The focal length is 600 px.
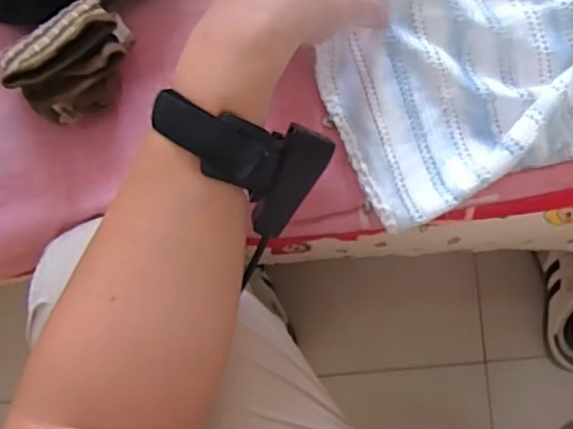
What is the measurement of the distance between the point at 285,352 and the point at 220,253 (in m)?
0.146

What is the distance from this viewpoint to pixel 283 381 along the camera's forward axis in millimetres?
446

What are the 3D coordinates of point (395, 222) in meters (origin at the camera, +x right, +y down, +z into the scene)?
(0.076, 0.006, 0.415)

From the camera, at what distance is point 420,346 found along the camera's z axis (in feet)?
3.055

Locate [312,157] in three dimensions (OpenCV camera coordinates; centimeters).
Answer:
(1.7, -3.5, 36.8)

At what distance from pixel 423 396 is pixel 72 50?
2.412 ft

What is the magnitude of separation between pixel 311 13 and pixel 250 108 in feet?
0.215

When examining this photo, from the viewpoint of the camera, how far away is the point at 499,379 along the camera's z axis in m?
0.910

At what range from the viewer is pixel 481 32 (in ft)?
1.395

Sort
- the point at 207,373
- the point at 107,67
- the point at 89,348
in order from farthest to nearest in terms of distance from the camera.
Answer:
the point at 107,67 → the point at 207,373 → the point at 89,348

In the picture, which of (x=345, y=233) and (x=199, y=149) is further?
(x=345, y=233)

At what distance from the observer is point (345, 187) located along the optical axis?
448mm

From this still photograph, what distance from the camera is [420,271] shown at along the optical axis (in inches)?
36.45

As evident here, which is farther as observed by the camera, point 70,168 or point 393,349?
point 393,349

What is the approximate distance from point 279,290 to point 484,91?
0.537m

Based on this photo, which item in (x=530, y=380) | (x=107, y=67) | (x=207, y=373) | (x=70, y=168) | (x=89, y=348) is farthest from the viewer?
(x=530, y=380)

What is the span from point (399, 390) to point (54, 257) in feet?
2.097

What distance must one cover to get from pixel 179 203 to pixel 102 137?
0.585 ft

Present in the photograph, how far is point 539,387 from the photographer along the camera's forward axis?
36.04 inches

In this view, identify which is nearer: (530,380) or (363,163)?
(363,163)

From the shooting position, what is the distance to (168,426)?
33.3 cm

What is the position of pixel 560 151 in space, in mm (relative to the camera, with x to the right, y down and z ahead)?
(199, -45, 418)

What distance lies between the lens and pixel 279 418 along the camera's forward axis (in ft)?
1.439
